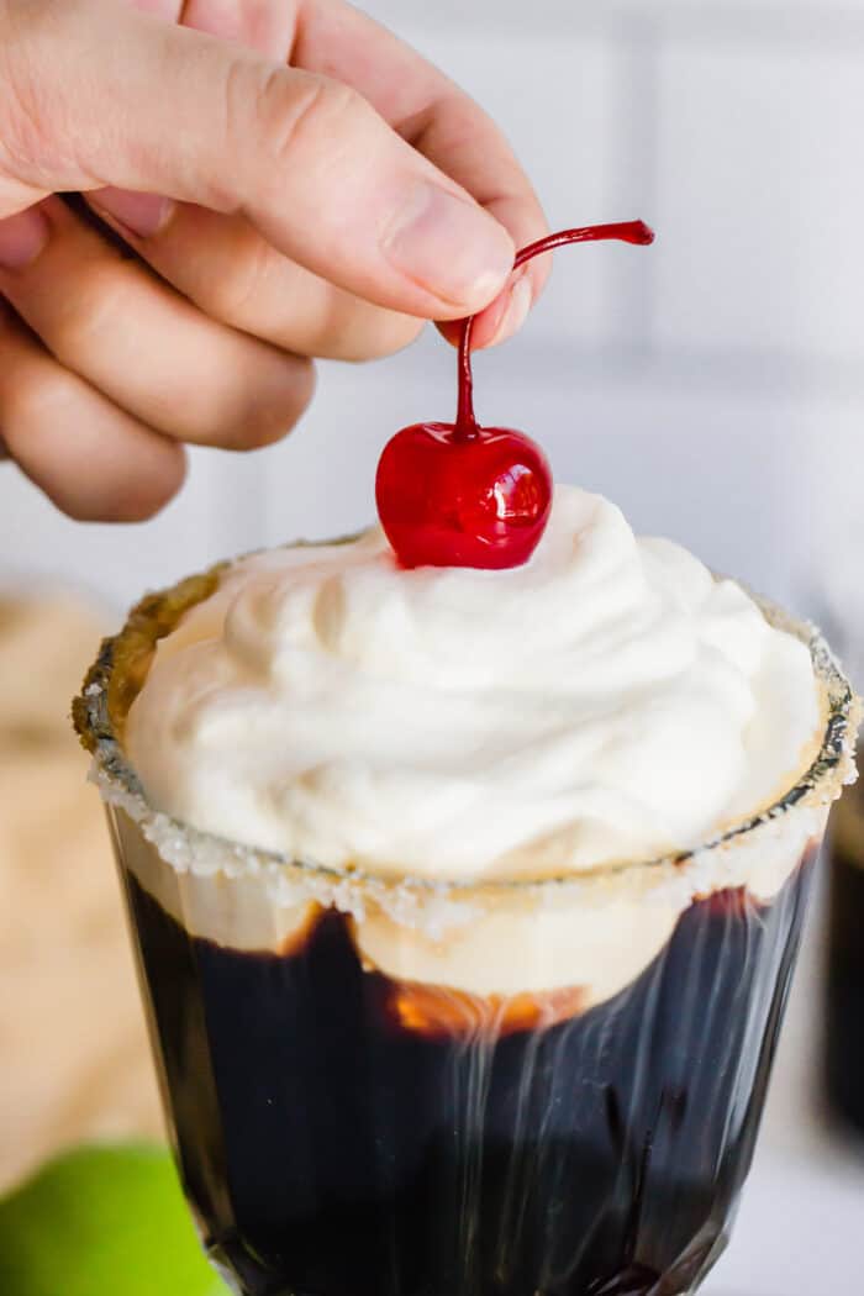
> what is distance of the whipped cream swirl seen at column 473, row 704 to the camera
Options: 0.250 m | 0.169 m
0.250 m
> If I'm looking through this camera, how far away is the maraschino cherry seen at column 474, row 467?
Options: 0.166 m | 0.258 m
0.258 m
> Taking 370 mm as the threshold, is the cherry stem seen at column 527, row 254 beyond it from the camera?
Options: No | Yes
No
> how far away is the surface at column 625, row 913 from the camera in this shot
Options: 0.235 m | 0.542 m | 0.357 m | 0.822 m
0.235 m
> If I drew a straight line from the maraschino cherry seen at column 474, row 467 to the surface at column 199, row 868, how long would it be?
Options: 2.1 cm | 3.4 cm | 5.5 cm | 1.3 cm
5.5 cm
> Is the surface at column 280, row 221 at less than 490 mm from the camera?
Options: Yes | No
Yes
